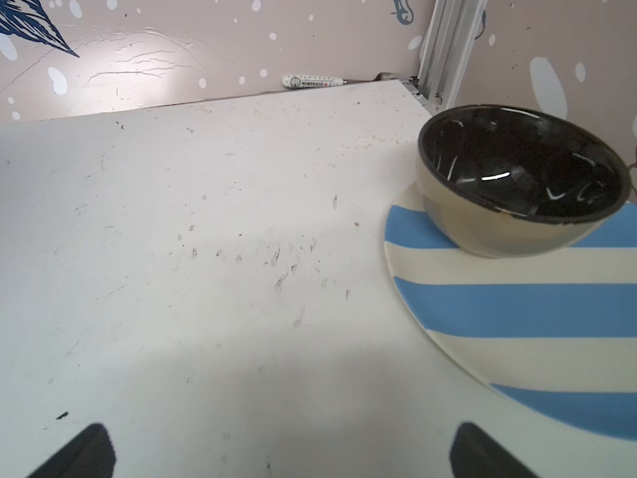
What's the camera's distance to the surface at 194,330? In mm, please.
199 millimetres
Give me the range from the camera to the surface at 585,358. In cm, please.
20.2 centimetres
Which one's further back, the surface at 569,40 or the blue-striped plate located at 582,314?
The surface at 569,40
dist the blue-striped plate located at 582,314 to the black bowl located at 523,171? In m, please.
0.090 metres
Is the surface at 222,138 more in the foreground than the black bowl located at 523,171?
No
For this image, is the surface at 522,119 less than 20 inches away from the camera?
Yes
